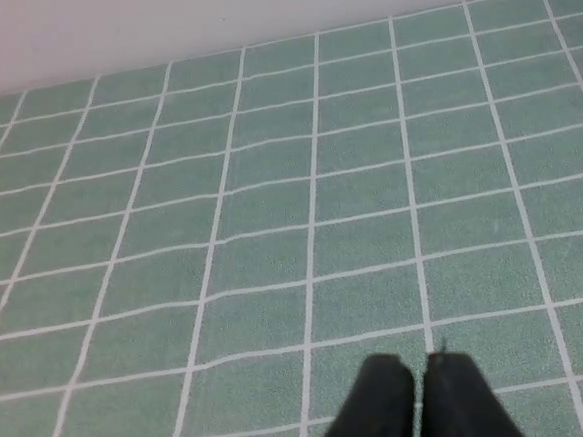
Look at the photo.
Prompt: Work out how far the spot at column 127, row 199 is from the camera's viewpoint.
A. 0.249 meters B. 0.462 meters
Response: B

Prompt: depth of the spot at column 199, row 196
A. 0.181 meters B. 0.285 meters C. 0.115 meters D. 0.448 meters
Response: D

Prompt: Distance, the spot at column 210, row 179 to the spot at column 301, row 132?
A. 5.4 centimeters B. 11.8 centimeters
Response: A

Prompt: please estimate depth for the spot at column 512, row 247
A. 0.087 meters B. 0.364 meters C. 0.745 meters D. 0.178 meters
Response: B

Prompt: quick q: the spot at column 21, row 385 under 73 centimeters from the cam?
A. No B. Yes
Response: B

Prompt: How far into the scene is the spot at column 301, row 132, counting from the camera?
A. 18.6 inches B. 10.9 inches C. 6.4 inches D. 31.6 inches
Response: A

